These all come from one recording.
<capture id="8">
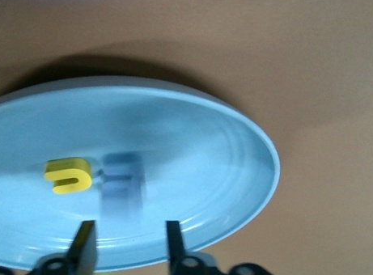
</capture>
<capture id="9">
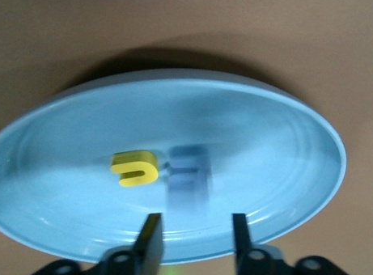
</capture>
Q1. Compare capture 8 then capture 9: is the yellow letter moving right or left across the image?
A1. Right.

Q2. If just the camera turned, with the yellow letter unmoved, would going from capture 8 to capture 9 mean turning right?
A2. No.

